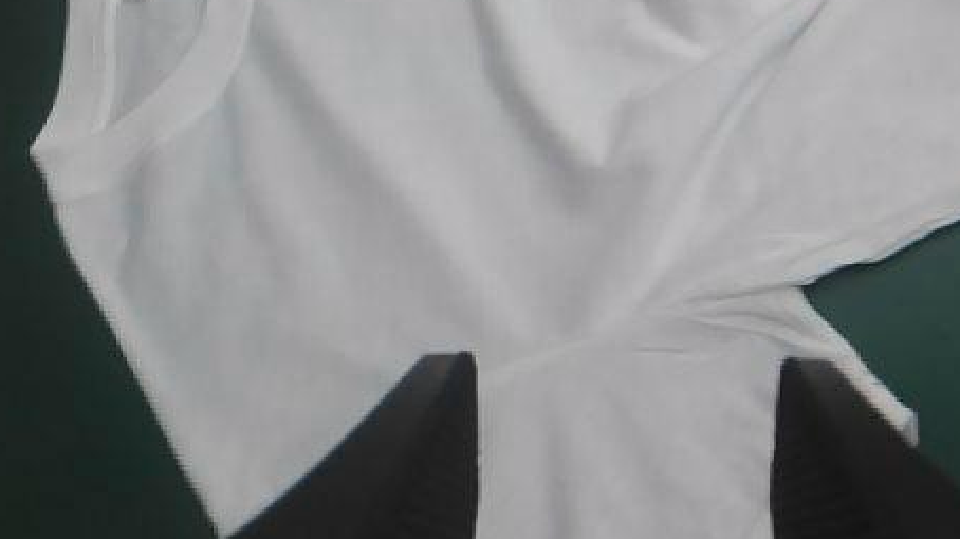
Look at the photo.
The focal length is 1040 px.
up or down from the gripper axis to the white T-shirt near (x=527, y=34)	down
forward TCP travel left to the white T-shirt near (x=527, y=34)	30.3 cm
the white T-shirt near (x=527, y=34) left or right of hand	left
